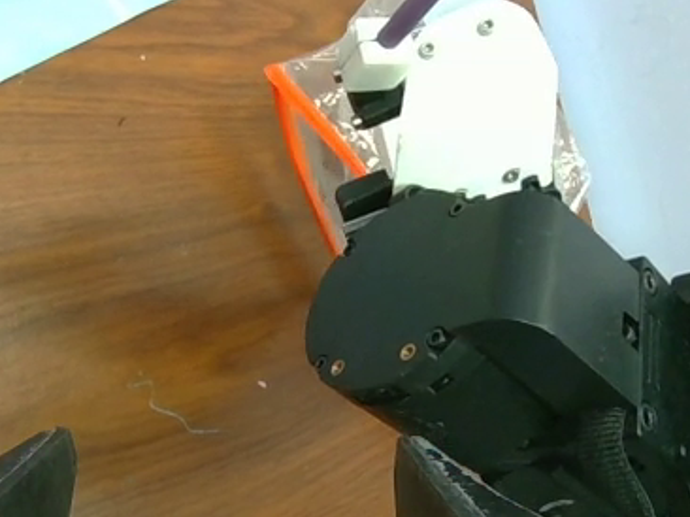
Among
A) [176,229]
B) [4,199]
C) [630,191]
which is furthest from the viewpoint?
[630,191]

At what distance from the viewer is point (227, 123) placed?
400 mm

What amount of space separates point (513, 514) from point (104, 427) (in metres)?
0.239

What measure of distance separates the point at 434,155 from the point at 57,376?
0.178 meters

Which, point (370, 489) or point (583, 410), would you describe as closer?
point (583, 410)

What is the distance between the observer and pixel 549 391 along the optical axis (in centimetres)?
17.1

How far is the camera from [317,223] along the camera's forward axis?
1.416 feet

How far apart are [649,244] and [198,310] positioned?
0.532 metres

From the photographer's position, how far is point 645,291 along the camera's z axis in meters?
0.191

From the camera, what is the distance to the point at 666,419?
17.8 centimetres

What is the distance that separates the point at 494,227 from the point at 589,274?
0.025 metres

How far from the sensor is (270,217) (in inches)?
16.01

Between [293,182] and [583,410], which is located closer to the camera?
[583,410]

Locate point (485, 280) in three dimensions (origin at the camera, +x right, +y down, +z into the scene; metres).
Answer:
(0.030, 0.005, 0.160)

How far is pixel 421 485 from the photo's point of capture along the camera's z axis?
0.123 metres

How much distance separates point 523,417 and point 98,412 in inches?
7.63

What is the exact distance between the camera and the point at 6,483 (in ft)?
0.344

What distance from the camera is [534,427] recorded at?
18.2 centimetres

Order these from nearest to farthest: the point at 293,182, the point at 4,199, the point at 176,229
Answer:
the point at 4,199, the point at 176,229, the point at 293,182

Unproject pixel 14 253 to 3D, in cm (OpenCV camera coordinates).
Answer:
(-13.7, -0.2, 29.3)

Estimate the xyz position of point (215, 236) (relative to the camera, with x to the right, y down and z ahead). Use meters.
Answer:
(-0.066, -0.011, 0.374)

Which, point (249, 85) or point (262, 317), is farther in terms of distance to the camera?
point (249, 85)

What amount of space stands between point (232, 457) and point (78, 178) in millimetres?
149
